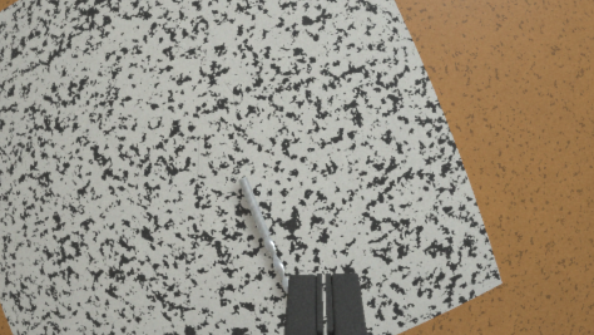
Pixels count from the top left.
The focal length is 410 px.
Q1. So how far away from us is pixel column 167, row 240 in this picture (cm)? Number only.
A1. 18.1

Q2. From the camera, how far is pixel column 147, row 88 (cm)? Number only.
A2. 18.5

Q3. Are the camera and pixel column 187, row 172 separated by more than 11 cm? Yes or no?
A3. Yes

